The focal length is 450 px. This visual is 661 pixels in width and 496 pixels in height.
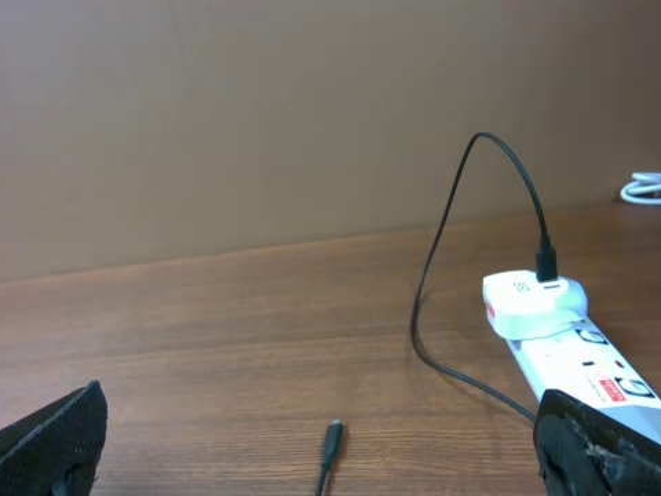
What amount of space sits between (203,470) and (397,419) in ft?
0.471

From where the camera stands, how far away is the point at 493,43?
20.47 inches

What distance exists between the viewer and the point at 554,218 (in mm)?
571

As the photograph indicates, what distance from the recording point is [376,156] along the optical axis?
0.588m

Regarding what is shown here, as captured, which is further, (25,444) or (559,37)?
(559,37)

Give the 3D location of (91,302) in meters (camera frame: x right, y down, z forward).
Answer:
(-0.321, 0.073, 0.591)

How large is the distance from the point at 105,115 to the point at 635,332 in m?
0.642

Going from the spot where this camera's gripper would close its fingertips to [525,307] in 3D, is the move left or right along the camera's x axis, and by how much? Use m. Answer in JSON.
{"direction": "right", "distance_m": 0.146}

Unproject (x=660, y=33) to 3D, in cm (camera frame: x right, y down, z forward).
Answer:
(36.9, -24.0, 50.3)

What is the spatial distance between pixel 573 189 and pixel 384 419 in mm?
433

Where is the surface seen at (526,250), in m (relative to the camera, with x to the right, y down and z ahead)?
(0.223, 0.002, 0.512)

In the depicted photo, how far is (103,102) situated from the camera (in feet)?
1.906

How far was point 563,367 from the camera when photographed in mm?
311

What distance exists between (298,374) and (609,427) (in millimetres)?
335

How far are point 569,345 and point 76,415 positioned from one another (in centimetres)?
33.1

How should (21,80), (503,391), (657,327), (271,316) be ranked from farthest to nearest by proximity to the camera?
(21,80)
(271,316)
(657,327)
(503,391)

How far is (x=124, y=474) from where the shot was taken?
0.323 metres

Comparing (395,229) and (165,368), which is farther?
(395,229)

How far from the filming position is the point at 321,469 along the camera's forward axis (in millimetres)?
299

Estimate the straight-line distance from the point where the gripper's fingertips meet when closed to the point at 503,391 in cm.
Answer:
28.0

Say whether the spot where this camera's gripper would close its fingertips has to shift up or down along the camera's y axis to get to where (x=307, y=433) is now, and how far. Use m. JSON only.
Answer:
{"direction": "down", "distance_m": 0.102}

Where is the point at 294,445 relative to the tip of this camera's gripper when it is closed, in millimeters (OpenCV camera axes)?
(-24, 108, 226)

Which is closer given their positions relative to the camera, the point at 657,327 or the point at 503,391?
the point at 503,391

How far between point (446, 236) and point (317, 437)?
0.339 metres

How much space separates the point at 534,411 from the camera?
31.2 centimetres

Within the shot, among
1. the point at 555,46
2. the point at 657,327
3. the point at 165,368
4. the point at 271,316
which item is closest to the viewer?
the point at 657,327

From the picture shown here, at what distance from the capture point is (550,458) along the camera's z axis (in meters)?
0.090
